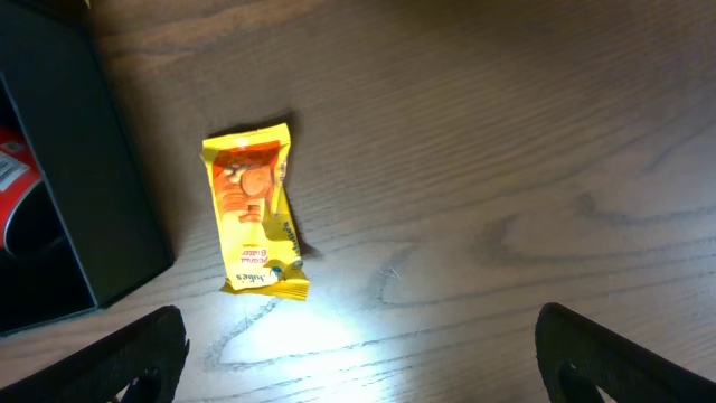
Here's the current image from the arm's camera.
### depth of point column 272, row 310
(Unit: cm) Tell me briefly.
The distance from the camera to point column 272, row 310 is 28.1 cm.

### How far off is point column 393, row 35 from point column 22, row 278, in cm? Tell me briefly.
The real-world distance between point column 22, row 278 and point column 393, row 35 is approximately 33.2 cm.

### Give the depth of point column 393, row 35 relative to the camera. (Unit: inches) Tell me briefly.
The range from the camera to point column 393, row 35 is 9.9 in.

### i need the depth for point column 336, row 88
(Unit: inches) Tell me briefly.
In camera coordinates, point column 336, row 88 has a depth of 10.1 in.

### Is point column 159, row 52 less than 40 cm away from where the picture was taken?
yes

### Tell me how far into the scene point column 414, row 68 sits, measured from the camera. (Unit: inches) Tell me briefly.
Point column 414, row 68 lies at roughly 10.0 in from the camera.

